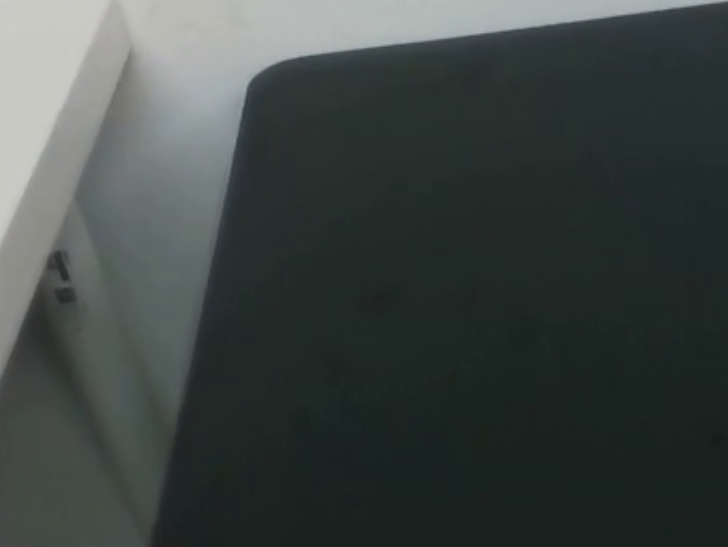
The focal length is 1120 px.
Q1. How far is point 654,127 away from point 478,139?
a. 0.093 metres b. 0.047 metres c. 0.364 metres d. 0.184 metres
A1. a

Q2. Next, the distance between point 456,544 and point 200,0.
a. 0.422 metres b. 0.702 metres
A2. a

Q3. Please compute the straight-line distance between point 715,71 and point 47,147.
a. 0.039 metres b. 0.082 metres c. 0.358 metres d. 0.172 metres
A3. c

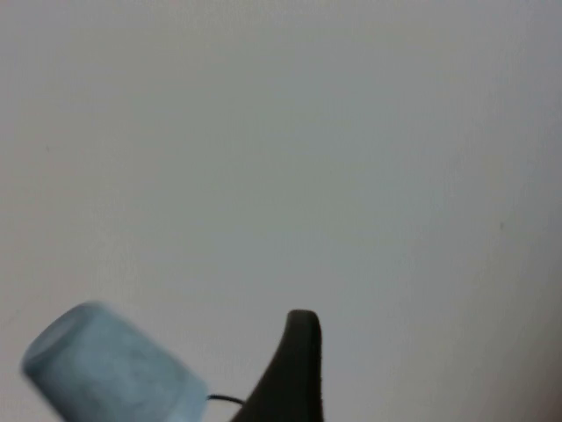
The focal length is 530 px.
Q4. How far is point 414,211 away from point 524,244?
a. 1.312 metres b. 0.325 metres c. 0.162 metres d. 0.653 metres
A4. c

Q5. Next, the distance between point 497,114 and point 464,381.
a. 1.377 metres b. 0.327 metres c. 0.671 metres
A5. b

Q6. Please compute the straight-line distance between point 541,200 and point 113,103.
a. 0.313 metres b. 0.745 metres c. 0.483 metres d. 1.149 metres
A6. c

